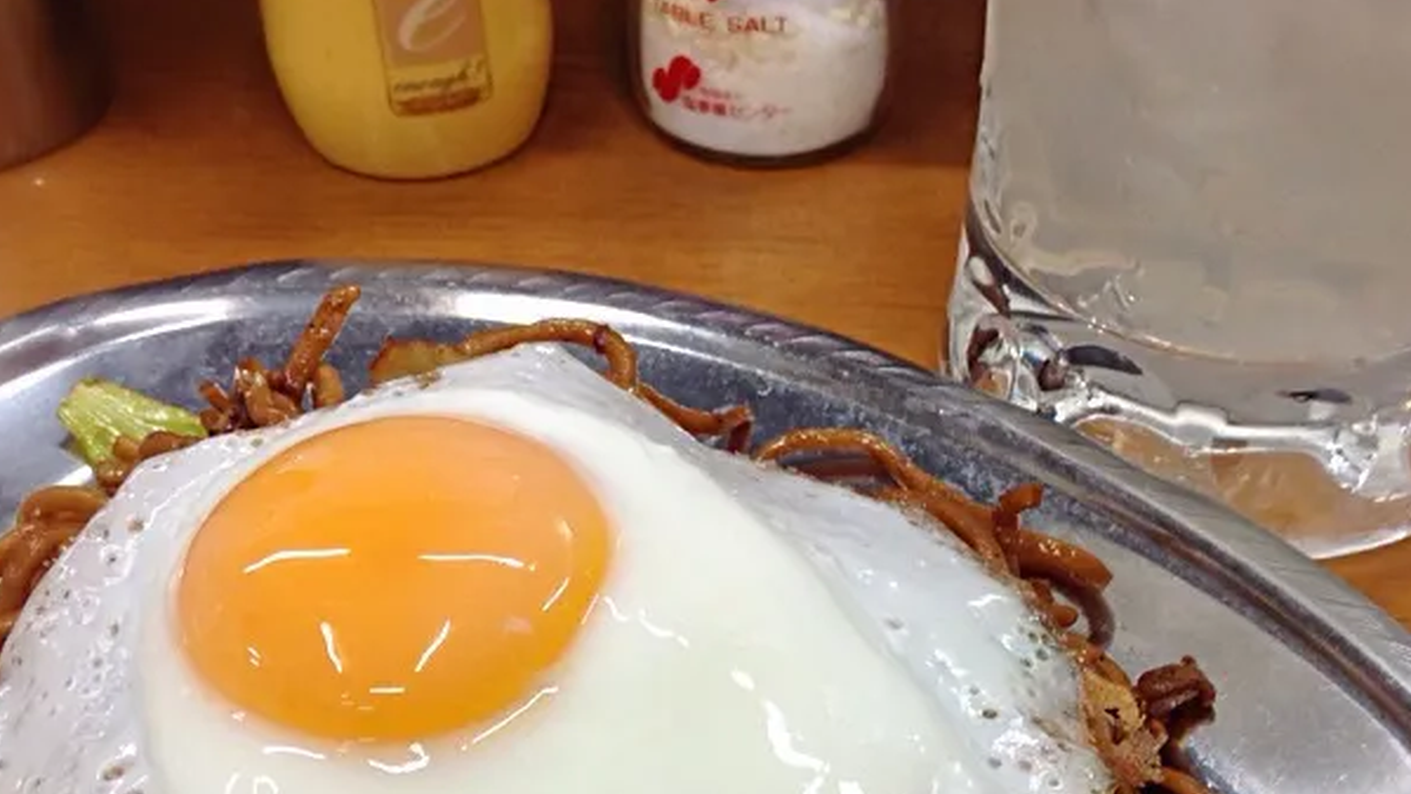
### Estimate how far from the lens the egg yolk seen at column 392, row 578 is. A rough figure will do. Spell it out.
Ten inches.

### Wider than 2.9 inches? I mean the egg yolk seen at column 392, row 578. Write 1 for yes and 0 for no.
0

